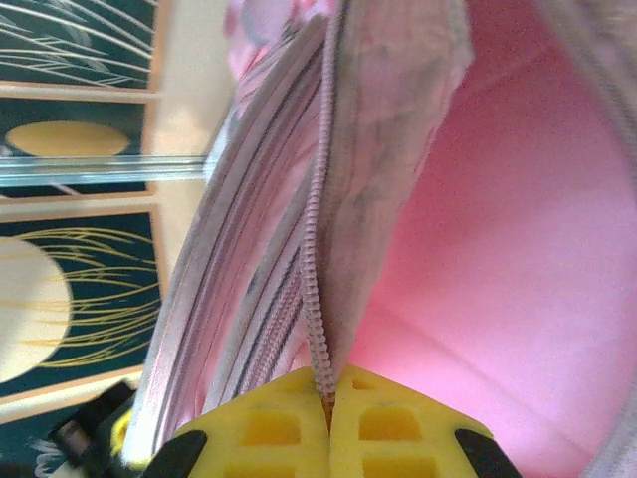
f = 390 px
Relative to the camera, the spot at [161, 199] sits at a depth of 84 centimetres.
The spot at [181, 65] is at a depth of 52 centimetres.
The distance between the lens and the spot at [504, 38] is 19 centimetres.
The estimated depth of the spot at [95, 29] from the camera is 44 centimetres.
